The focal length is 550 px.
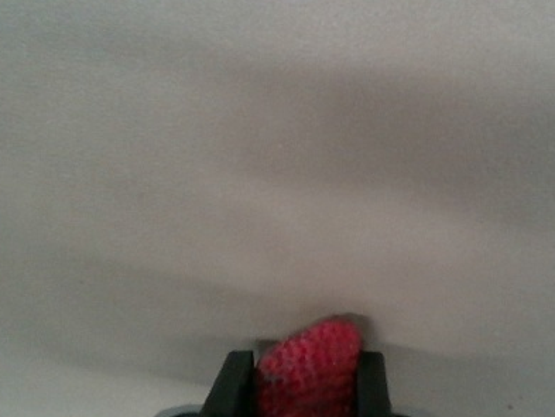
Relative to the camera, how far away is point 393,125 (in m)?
0.135

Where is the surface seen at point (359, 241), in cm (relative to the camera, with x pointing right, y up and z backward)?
(2.3, -0.9, -14.8)

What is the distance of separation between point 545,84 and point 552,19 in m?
0.015

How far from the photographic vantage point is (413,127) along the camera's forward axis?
0.134m

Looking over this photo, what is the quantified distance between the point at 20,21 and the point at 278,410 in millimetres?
119

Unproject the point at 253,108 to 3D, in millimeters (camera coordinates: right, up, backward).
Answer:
(-6, 26, -140)

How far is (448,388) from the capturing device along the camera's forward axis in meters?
0.160

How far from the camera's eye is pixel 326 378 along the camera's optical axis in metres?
0.144

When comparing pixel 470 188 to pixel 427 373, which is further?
pixel 427 373

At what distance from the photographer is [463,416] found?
16.3 cm

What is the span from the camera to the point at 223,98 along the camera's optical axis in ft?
0.461

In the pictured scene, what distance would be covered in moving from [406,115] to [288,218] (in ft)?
0.138

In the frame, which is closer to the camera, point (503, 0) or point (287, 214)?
point (503, 0)

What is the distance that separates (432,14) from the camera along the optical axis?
0.403 ft

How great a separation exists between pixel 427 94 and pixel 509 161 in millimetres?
27

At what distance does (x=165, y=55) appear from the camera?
0.139m

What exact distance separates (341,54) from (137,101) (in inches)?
2.14

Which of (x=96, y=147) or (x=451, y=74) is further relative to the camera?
(x=96, y=147)

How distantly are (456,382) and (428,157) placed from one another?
0.070m

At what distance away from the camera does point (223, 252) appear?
0.516 ft

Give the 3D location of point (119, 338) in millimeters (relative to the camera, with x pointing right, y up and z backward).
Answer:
(-48, -40, -176)
